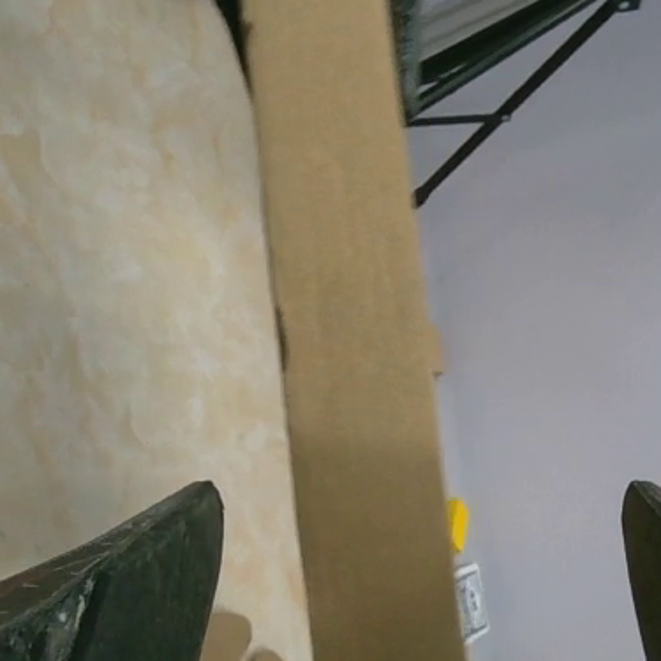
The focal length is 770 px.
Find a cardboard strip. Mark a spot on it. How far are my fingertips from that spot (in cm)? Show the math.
Where the fingertips would meet: pixel (422, 498), depth ≈ 14.9 cm
Cardboard strip: pixel (319, 48), depth ≈ 16.0 cm
Ahead = object depth − fingertip depth = 16.0 − 14.9 = 1.1 cm
Right of the fingertips ≈ -2.2 cm
Down from the fingertips ≈ -9.3 cm
Distance = √(ahead² + right² + down²) = √(1.1² + (-2.2)² + (-9.3)²) = 9.6 cm
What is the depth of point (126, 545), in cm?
10.6
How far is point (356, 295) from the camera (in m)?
0.156
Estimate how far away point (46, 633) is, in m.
0.081
